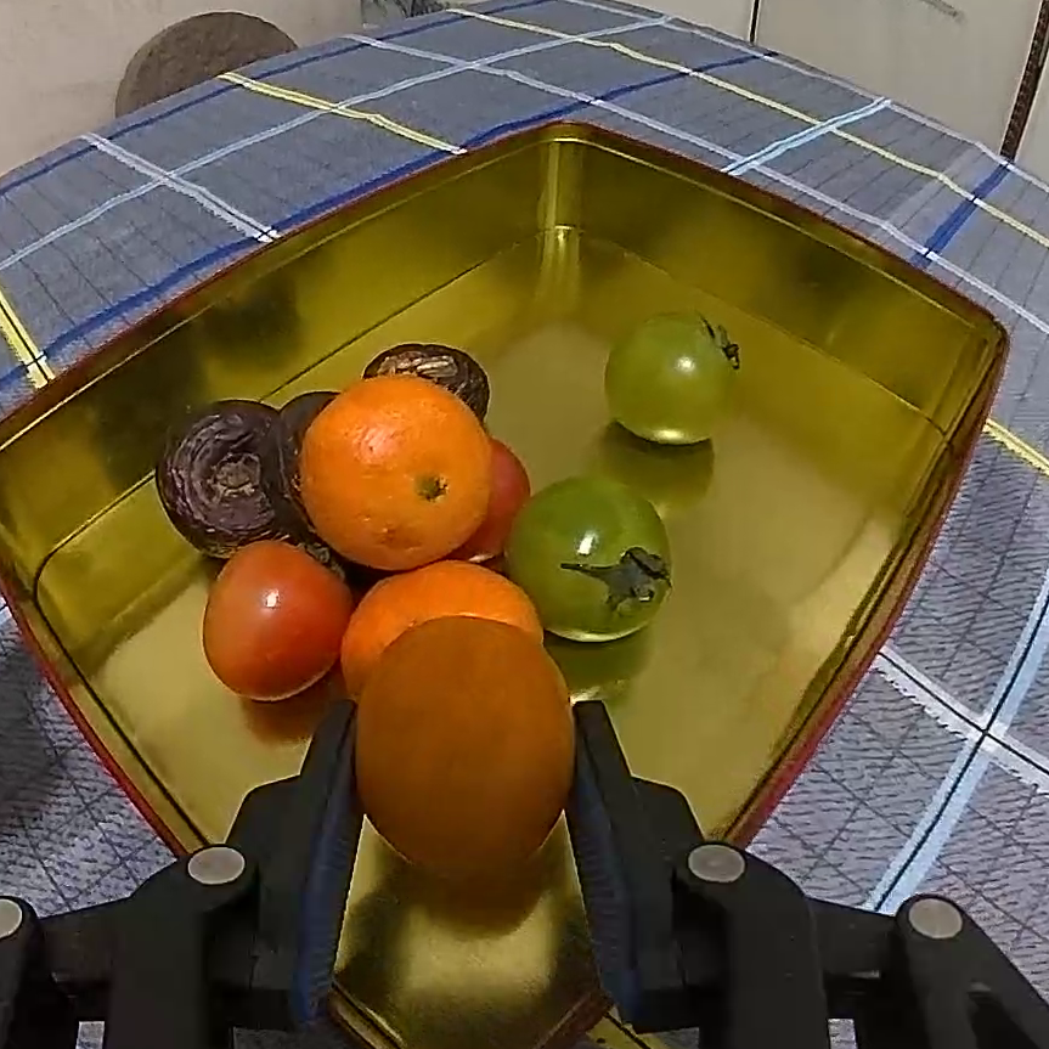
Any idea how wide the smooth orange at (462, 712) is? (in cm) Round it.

Roughly 3 centimetres

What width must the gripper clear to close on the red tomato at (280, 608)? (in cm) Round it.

Roughly 3 centimetres

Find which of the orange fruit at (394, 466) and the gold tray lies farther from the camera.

The gold tray

